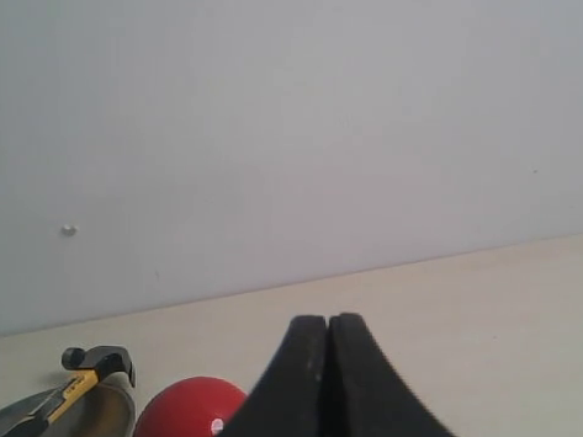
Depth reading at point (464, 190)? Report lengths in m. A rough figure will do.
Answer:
0.65
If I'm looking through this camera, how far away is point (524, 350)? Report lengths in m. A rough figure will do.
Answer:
0.49
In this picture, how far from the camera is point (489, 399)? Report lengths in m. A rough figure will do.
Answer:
0.45
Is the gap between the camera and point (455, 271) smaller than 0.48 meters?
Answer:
Nope.
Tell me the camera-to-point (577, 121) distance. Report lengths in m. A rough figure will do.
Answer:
0.60
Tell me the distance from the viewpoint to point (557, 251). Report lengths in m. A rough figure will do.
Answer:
0.62
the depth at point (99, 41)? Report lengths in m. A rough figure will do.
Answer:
0.65
